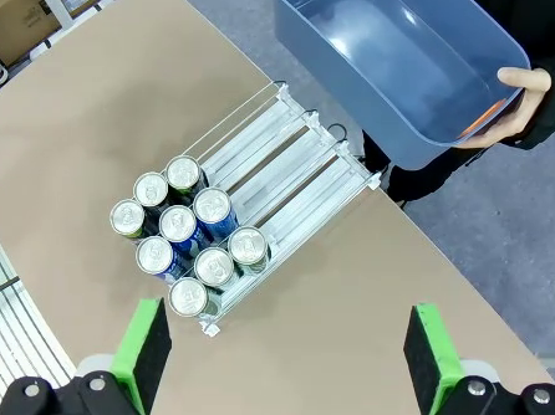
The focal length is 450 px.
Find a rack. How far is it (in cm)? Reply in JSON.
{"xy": [288, 175], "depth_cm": 75.7}
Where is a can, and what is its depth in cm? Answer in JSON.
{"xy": [191, 300], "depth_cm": 56.3}
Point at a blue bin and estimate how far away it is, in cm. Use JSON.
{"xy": [401, 46], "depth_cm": 54.9}
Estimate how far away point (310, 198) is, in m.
0.75
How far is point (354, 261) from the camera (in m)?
0.72
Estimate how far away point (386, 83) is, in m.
0.53
